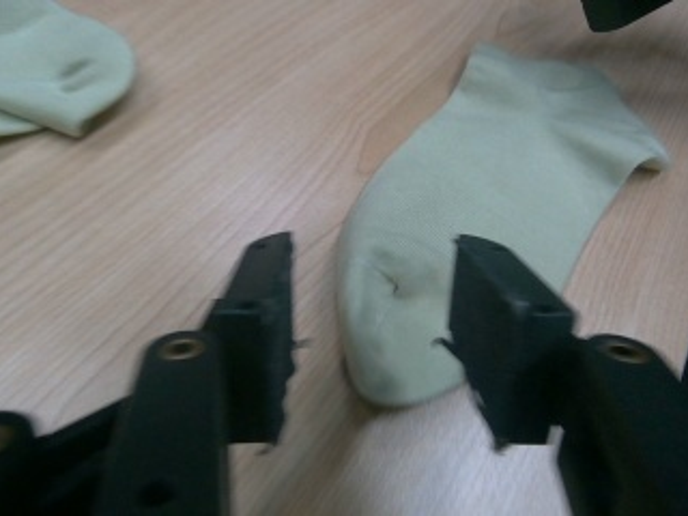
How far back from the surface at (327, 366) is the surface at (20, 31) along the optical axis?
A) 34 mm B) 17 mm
A
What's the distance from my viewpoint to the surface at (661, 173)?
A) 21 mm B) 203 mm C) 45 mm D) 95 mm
B
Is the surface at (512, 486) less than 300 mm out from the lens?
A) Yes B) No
A
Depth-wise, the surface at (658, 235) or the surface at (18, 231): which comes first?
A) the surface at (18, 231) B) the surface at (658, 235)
A
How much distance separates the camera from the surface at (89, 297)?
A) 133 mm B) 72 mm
A
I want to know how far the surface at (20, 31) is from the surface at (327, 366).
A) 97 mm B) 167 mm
B
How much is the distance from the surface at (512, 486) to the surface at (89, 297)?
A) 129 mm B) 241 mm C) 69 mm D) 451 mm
A
